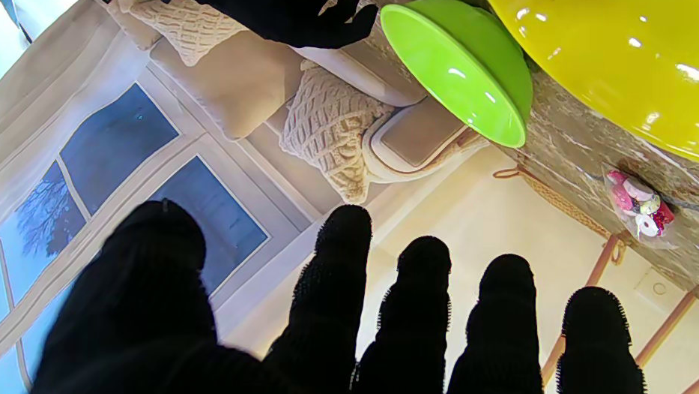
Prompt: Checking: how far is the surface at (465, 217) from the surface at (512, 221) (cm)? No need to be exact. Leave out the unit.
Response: 7

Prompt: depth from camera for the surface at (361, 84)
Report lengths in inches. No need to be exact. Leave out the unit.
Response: 26

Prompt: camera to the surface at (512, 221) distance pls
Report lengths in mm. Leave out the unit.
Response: 570

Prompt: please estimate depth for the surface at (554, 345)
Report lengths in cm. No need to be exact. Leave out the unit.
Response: 51

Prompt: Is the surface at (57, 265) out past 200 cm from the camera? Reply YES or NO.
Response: NO

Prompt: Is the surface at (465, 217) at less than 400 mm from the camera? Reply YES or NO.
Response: NO

